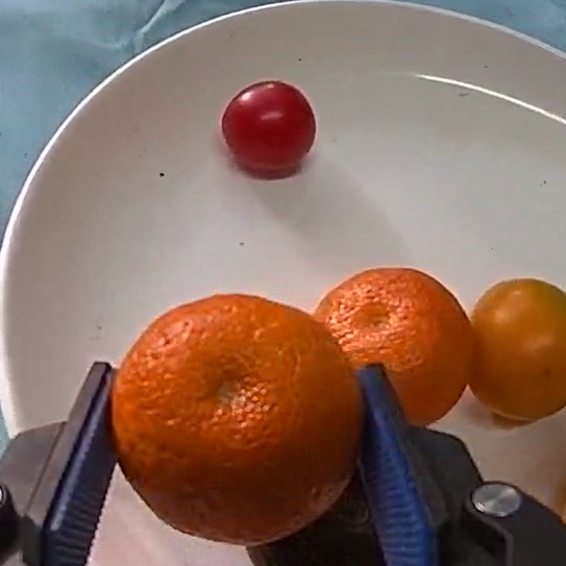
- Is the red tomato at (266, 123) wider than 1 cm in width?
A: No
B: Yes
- B
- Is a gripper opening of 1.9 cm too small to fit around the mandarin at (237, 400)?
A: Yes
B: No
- A
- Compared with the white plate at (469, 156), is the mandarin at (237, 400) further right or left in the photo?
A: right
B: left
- B
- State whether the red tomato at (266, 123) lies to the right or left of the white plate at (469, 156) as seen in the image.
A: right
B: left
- B
